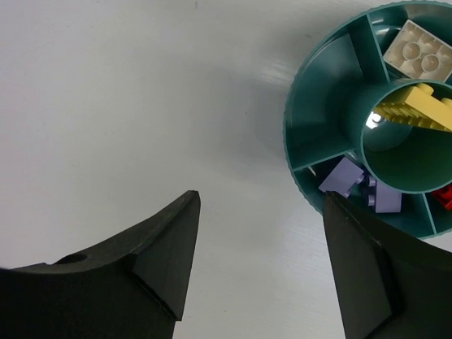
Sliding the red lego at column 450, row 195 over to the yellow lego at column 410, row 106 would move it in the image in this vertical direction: up.
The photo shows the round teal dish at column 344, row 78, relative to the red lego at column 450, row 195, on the left.
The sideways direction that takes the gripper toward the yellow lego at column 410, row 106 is right.
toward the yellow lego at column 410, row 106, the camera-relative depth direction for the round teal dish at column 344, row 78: closer
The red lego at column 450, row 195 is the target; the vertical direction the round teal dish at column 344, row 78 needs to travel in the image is down.
